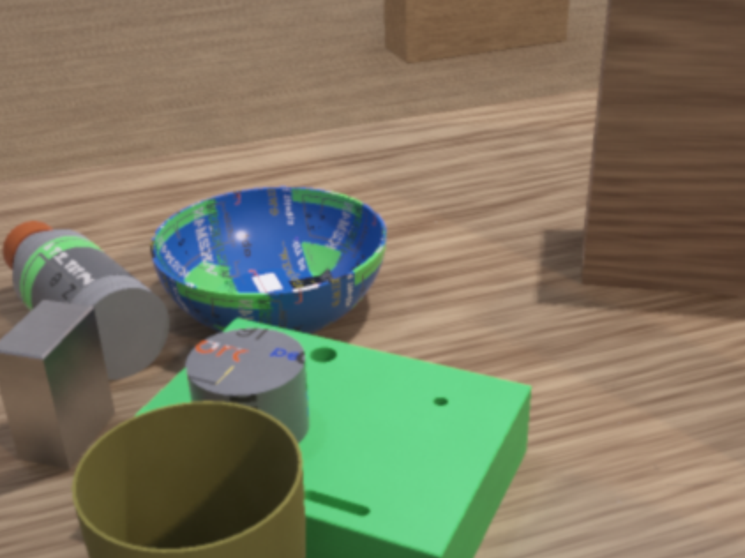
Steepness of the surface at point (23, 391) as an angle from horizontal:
90°
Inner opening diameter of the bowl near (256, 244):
11.1 cm
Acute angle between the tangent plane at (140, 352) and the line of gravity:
0°
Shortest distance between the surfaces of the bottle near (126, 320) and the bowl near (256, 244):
0.7 cm
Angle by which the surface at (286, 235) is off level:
54°
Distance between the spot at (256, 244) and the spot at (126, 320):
11.3 cm
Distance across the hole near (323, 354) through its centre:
1.2 cm
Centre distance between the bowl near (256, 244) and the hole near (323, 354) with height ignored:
9.9 cm
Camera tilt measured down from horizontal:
29°
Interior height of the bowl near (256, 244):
3.7 cm
